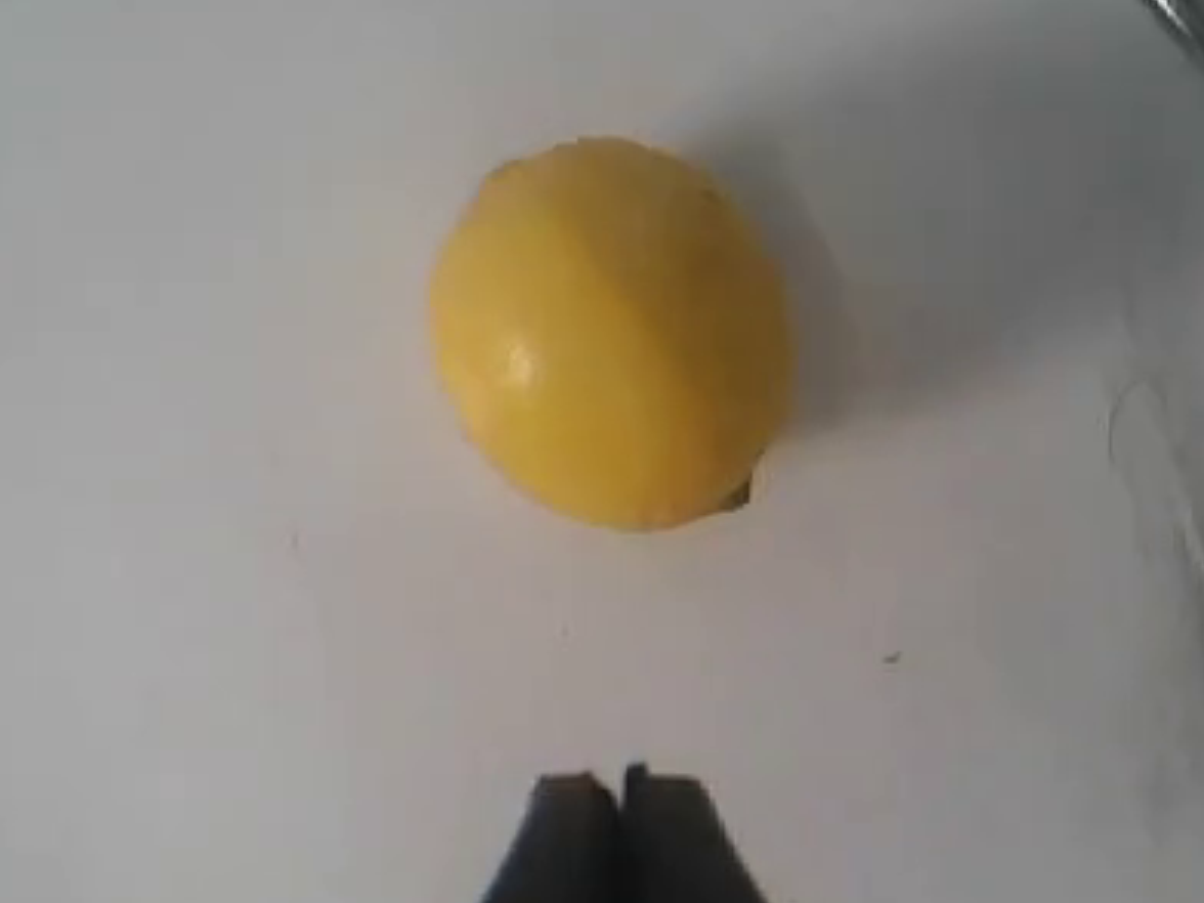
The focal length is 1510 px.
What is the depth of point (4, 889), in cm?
27.6
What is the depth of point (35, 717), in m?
0.28
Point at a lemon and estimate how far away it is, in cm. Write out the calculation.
Position in the image: (612, 339)
Endpoints: (552, 152), (675, 522)
Apparent size = sqrt((675 - 552)^2 + (522 - 152)^2) = 390 px
Real size: about 6.1 cm
Distance = focal length * real size / apparent size = 1510 * 6.1 / 390 = 23.6 cm
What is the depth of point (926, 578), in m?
0.28
